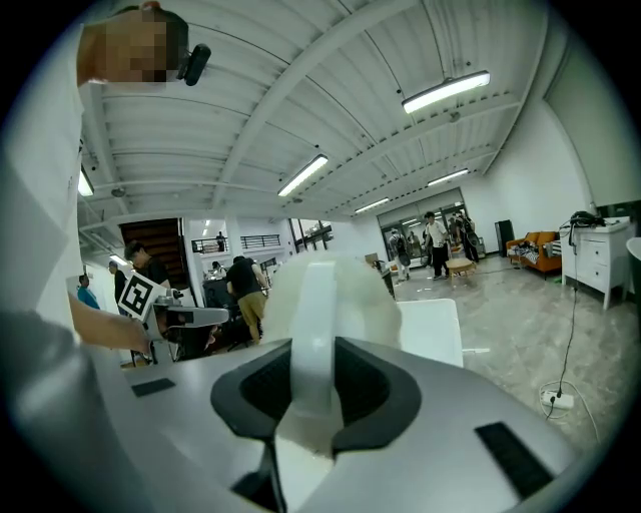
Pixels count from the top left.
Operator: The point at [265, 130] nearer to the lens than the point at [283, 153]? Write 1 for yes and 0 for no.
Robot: 1
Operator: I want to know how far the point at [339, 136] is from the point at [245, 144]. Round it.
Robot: Straight line: 4 ft.
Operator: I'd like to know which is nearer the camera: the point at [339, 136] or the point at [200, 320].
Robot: The point at [200, 320] is closer to the camera.
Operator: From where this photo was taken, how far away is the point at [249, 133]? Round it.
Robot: 4 ft from the camera.
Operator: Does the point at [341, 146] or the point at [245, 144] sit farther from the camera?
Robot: The point at [341, 146] is farther.
